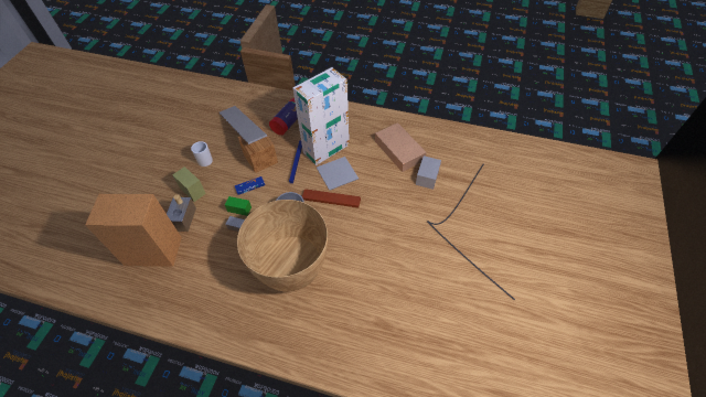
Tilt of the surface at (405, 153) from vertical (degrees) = 90
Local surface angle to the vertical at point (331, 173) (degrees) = 90
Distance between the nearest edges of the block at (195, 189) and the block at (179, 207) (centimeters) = 1.6
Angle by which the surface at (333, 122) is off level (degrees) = 90
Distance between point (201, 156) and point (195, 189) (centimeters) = 9.3
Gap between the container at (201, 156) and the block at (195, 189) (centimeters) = 4.5
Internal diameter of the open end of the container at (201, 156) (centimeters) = 3.3
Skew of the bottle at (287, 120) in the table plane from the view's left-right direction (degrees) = 60
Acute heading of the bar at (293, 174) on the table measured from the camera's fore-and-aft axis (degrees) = 8
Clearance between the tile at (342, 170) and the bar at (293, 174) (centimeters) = 4.6
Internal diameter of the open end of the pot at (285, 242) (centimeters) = 16.5
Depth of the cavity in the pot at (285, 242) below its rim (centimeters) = 10.8
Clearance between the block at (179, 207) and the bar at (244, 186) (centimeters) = 9.5
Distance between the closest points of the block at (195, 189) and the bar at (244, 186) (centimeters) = 6.7
